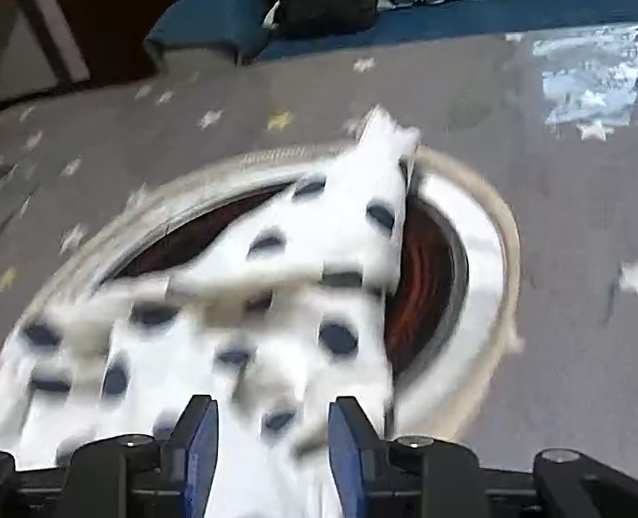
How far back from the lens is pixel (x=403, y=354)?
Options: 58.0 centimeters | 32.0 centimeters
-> 32.0 centimeters
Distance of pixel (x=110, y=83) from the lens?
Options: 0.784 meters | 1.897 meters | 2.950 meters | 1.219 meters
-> 2.950 meters
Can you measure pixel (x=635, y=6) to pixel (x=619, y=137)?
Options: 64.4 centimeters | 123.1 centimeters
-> 123.1 centimeters
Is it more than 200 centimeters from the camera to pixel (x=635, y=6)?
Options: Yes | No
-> No
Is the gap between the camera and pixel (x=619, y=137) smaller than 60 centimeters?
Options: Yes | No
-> Yes
